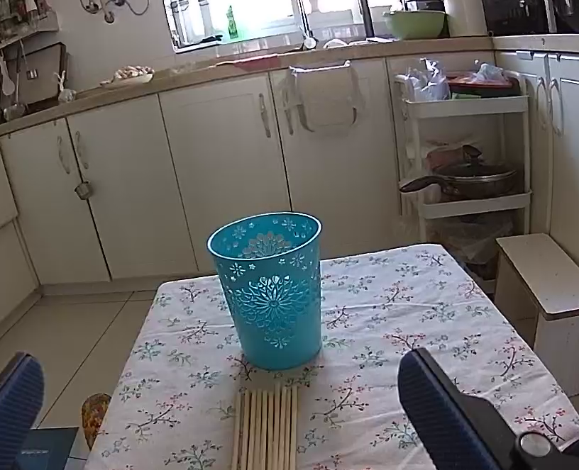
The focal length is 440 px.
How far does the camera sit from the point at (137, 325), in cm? around 143 centimetres
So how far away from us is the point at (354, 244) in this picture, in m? around 1.50 metres
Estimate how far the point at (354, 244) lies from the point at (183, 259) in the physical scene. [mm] around 617 millimetres
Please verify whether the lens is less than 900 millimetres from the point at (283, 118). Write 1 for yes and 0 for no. 0
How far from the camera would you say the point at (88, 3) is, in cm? around 166 centimetres
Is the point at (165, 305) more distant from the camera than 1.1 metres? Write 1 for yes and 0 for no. 0
